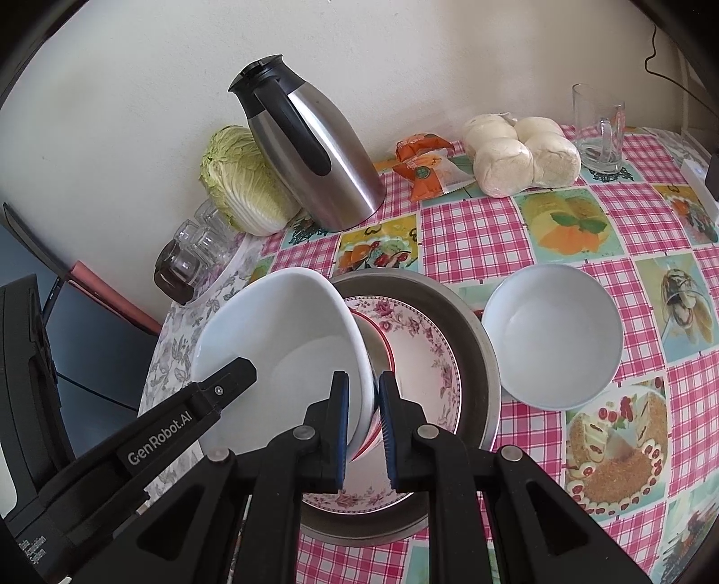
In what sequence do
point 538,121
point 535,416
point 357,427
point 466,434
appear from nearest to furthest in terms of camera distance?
point 357,427 < point 466,434 < point 535,416 < point 538,121

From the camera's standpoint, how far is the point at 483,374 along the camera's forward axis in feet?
0.527

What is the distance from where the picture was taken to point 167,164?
0.483 meters

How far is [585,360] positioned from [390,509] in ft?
0.579

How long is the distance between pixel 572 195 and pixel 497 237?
0.131 meters

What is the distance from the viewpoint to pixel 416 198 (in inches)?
12.84

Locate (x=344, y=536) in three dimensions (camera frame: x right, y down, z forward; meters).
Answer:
(-0.010, 0.158, 0.142)

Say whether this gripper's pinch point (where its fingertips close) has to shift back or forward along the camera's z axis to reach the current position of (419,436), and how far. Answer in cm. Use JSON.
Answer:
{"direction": "back", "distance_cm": 5.6}

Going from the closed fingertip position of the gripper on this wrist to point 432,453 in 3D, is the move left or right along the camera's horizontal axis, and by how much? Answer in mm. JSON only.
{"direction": "right", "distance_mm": 20}

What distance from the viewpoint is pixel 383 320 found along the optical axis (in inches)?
9.28

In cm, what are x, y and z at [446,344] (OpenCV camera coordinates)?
(6.1, 2.5, 18.4)

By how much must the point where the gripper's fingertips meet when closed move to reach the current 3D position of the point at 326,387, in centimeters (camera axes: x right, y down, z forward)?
(-2.0, 1.1, 3.2)

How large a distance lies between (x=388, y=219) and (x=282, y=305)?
0.863 ft

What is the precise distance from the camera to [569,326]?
0.172 m

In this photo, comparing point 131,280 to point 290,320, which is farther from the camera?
point 131,280

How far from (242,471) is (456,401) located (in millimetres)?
141

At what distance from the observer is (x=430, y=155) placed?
329mm

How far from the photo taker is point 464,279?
0.881 ft

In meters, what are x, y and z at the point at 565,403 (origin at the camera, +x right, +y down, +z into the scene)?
(0.137, 0.062, 0.136)

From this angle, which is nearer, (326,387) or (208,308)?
(326,387)

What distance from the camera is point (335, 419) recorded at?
0.277 feet

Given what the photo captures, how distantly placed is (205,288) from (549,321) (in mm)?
598

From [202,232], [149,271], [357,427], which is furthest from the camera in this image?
[149,271]

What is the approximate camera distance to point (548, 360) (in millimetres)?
173

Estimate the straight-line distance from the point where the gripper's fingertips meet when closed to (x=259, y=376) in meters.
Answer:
0.077

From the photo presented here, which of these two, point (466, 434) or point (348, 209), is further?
point (348, 209)

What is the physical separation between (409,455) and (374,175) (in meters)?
0.380
